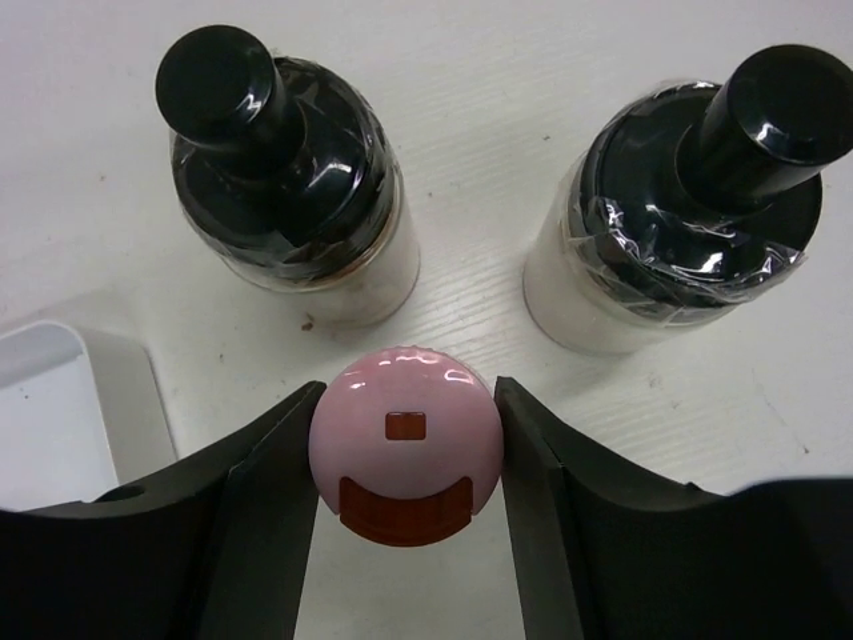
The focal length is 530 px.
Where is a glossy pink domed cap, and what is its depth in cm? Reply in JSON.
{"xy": [407, 467], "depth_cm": 11.7}
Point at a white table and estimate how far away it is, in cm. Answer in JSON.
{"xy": [507, 80], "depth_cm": 25.2}
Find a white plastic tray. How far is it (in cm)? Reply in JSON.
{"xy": [53, 402], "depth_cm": 23.8}
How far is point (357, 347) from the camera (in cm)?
23.6
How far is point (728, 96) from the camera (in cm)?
9.4
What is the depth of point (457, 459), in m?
0.118
